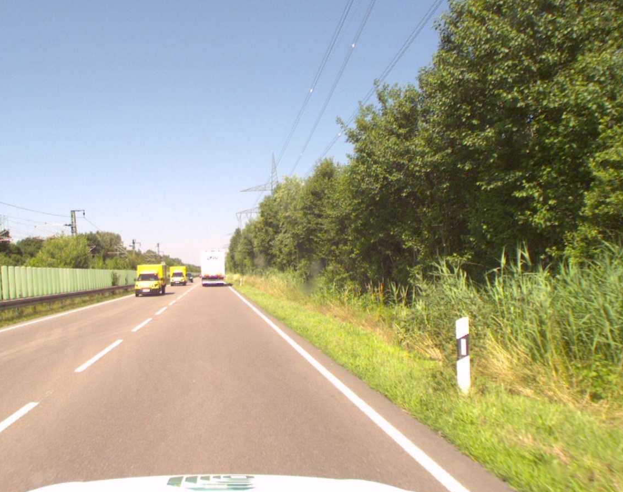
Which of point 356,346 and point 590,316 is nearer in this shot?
point 590,316

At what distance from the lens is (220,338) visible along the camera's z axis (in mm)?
12200

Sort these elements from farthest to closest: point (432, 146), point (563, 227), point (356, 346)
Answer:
point (432, 146) > point (563, 227) > point (356, 346)

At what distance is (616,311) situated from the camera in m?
7.75

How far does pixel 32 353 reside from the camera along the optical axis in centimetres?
978

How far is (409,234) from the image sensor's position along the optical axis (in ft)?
59.5

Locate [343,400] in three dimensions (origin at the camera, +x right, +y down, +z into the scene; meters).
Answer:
(0.31, 1.81, 6.47)

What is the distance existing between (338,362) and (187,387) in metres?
3.02

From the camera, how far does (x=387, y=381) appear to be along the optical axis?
23.8 ft

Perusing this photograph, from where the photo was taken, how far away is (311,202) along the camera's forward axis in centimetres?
3157

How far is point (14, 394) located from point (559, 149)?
10165 mm

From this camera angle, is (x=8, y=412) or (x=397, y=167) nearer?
(x=8, y=412)

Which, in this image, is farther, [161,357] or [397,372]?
[161,357]

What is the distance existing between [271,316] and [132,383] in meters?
11.4

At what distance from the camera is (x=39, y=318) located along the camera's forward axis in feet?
59.1

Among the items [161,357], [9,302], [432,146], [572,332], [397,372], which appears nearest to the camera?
[397,372]

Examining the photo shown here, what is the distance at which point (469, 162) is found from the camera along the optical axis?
14.1 meters

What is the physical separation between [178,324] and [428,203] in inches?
353

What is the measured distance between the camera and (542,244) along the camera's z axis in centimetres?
1243

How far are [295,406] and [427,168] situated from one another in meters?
10.1

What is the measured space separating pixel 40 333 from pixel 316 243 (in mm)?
20703

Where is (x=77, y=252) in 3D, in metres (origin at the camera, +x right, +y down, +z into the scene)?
(-17.34, 0.47, 37.03)

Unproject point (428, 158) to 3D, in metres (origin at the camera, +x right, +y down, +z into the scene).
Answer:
(2.84, -2.23, 15.09)
